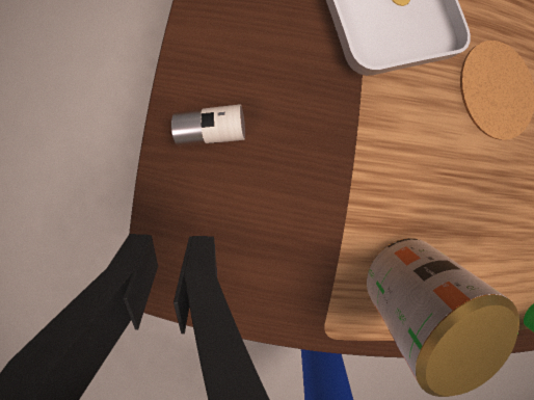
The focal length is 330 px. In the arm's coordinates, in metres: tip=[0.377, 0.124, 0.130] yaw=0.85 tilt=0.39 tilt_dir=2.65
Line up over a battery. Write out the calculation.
Battery: pixel (208, 126)
Spot straight below the gripper: (233, 193)
Offset right in the picture: about -0.013 m
Offset up in the picture: about 0.050 m
Picture right, in the arm's axes = (cos(yaw), sin(yaw)) = (cos(0.85), sin(0.85)) = (0.660, 0.751)
Picture up, in the arm's axes = (-sin(yaw), cos(yaw)) = (-0.751, 0.660)
Move = offset right * picture right + offset up * picture up = -0.013 * (0.660, 0.751) + 0.050 * (-0.751, 0.660) = (-0.046, 0.023) m
New position = tip + move = (0.377, 0.124) + (-0.046, 0.023) = (0.331, 0.147) m
Distance to move = sqrt((-0.046)^2 + 0.023^2) = 0.051 m
Lined up before the move (within 0.02 m)? 0.051 >= 0.02, so no
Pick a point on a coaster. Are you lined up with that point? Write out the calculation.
Coaster: pixel (497, 89)
Spot straight below the gripper: (233, 193)
Offset right in the picture: about 0.229 m
Offset up in the picture: about 0.084 m
Picture right, in the arm's axes = (cos(yaw), sin(yaw)) = (cos(0.85), sin(0.85)) = (0.660, 0.751)
Picture up, in the arm's axes = (-sin(yaw), cos(yaw)) = (-0.751, 0.660)
Move = offset right * picture right + offset up * picture up = 0.229 * (0.660, 0.751) + 0.084 * (-0.751, 0.660) = (0.088, 0.227) m
New position = tip + move = (0.377, 0.124) + (0.088, 0.227) = (0.465, 0.351) m
Distance to move = sqrt(0.088^2 + 0.227^2) = 0.243 m
Lined up (within 0.02 m)? 0.243 >= 0.02, so no
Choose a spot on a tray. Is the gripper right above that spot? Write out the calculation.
Tray: pixel (368, 1)
Spot straight below the gripper: (233, 193)
Offset right in the picture: about 0.111 m
Offset up in the picture: about 0.154 m
Picture right, in the arm's axes = (cos(yaw), sin(yaw)) = (cos(0.85), sin(0.85)) = (0.660, 0.751)
Picture up, in the arm's axes = (-sin(yaw), cos(yaw)) = (-0.751, 0.660)
Move = offset right * picture right + offset up * picture up = 0.111 * (0.660, 0.751) + 0.154 * (-0.751, 0.660) = (-0.042, 0.185) m
New position = tip + move = (0.377, 0.124) + (-0.042, 0.185) = (0.335, 0.309) m
Distance to move = sqrt((-0.042)^2 + 0.185^2) = 0.190 m
Lined up (within 0.02 m)? 0.190 >= 0.02, so no
